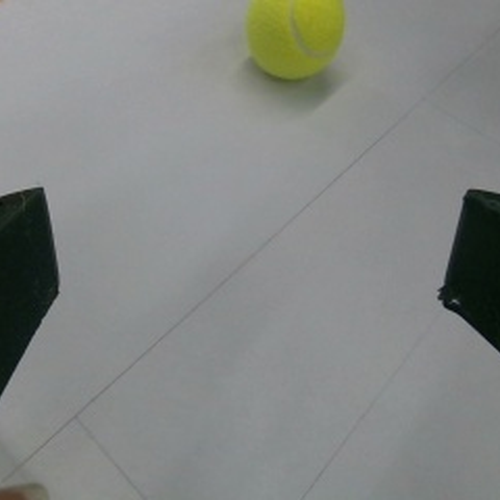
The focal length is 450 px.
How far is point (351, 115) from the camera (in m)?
0.311
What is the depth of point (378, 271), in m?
0.246
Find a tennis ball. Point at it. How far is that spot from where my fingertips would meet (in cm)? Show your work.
Where the fingertips would meet: at (242, 230), depth ≈ 10.8 cm
Tennis ball: at (294, 26), depth ≈ 27.7 cm
Forward = object depth - fingertip depth = 27.7 - 10.8 = 16.9 cm
Right of the fingertips ≈ 3.9 cm
Down from the fingertips ≈ -13.3 cm
Distance = √(forward² + right² + down²) = √(16.9² + 3.9² + (-13.3)²) = 21.9 cm
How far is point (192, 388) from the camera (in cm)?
20.6
